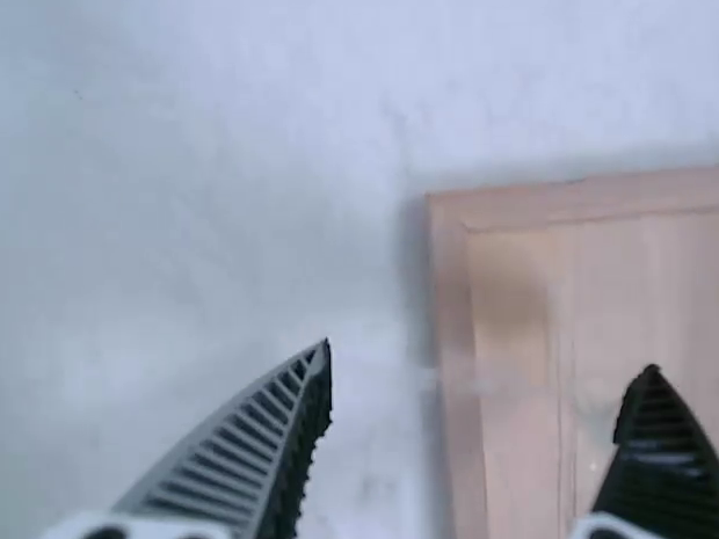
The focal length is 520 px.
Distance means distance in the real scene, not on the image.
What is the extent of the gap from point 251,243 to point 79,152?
49 mm

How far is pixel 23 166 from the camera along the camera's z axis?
0.14 metres

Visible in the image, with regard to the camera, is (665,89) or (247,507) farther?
(665,89)

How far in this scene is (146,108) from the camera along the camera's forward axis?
0.438 feet

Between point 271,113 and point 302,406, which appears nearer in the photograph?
point 302,406

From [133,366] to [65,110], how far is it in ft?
0.23

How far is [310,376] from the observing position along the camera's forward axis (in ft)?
0.36

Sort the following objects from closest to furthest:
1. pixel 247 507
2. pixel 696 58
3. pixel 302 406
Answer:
pixel 247 507
pixel 302 406
pixel 696 58

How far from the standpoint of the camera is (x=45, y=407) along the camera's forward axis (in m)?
0.14

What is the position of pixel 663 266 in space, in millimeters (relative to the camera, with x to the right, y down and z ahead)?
(79, -1, 137)

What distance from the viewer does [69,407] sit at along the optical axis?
0.14 m

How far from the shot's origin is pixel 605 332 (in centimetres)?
13.9

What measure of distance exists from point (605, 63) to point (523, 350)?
0.248 feet

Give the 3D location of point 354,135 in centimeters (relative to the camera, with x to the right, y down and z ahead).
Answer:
(-0.1, -3.4, 13.4)

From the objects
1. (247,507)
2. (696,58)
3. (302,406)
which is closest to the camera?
(247,507)

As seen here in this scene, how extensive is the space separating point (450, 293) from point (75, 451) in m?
0.11

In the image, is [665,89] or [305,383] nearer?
[305,383]

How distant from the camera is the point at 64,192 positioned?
137 millimetres

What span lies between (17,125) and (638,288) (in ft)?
0.55

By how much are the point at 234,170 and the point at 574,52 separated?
3.55 inches

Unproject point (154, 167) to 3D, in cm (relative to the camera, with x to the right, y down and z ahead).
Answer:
(-5.3, -2.6, 13.6)

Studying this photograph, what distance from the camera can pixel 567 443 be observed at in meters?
0.14

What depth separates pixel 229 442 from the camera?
9.2cm
